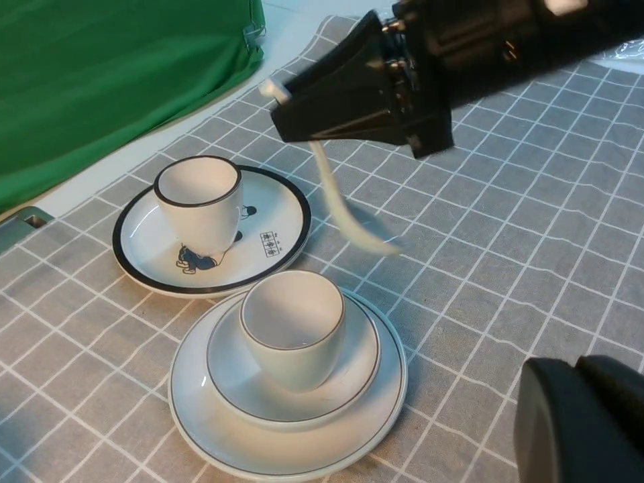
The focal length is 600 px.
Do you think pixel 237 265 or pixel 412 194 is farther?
pixel 412 194

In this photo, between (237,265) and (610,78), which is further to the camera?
(610,78)

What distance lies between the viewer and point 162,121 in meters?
0.767

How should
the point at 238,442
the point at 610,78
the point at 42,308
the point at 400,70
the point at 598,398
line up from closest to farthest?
1. the point at 598,398
2. the point at 400,70
3. the point at 238,442
4. the point at 42,308
5. the point at 610,78

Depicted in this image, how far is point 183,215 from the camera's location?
0.516 meters

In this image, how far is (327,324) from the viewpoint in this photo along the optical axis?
0.415m

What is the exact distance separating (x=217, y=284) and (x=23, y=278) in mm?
185

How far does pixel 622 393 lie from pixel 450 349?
40.5 cm

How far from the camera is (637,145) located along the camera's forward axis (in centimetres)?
69.4

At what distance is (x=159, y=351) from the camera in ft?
1.649

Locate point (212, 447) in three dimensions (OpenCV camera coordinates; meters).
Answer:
(-0.075, 0.142, 0.418)

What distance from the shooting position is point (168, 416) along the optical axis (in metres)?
0.456

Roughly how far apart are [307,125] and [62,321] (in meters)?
0.331

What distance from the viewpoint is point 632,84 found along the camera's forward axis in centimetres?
79.7

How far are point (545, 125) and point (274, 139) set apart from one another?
32.9cm

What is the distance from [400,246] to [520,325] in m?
0.137

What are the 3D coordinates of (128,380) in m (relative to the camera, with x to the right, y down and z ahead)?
(-0.153, 0.110, 0.482)

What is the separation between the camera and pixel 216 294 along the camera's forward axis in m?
0.518

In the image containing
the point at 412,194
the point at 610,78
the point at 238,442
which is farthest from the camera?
the point at 610,78

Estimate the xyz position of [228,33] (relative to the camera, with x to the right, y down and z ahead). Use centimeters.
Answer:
(-12.6, -28.0, 82.6)

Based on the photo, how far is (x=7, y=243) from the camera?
60.8 centimetres

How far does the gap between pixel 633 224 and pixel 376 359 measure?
31.9 centimetres

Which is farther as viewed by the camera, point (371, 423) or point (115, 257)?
point (115, 257)
